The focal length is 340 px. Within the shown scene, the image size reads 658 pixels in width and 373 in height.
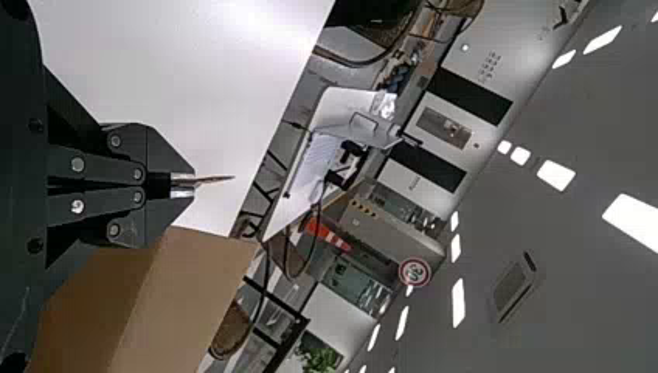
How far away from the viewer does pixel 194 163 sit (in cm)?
42.8

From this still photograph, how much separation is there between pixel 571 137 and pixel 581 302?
3.15m

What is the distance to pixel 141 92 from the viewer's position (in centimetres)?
31.5

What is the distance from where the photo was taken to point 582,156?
4202mm

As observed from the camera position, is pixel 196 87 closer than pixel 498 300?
Yes

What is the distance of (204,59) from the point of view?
14.09 inches

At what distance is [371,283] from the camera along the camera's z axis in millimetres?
12422

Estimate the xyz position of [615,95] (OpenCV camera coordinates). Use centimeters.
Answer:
(371.2, -116.5, 431.9)

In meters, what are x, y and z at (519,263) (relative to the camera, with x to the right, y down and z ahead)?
(2.293, 0.946, 4.035)

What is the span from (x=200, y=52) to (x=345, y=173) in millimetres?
1118

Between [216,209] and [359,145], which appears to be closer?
[216,209]

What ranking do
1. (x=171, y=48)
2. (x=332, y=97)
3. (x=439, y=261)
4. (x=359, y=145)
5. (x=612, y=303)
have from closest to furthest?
(x=171, y=48) < (x=332, y=97) < (x=359, y=145) < (x=612, y=303) < (x=439, y=261)

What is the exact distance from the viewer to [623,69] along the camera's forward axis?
15.031 ft

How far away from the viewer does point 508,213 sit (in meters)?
5.61

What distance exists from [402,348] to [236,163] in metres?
7.39

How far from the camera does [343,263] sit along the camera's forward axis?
1275.8cm

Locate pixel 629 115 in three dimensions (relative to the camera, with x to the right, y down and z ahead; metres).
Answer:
(3.359, -0.779, 3.727)

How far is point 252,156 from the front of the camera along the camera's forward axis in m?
0.54

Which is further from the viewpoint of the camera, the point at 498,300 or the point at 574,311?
the point at 498,300

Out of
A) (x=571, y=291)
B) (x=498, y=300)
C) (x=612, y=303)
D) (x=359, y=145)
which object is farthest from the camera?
(x=498, y=300)

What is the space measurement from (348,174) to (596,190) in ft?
11.00

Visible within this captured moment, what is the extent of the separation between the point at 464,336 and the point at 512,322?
1092 mm

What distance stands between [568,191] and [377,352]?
6263 mm
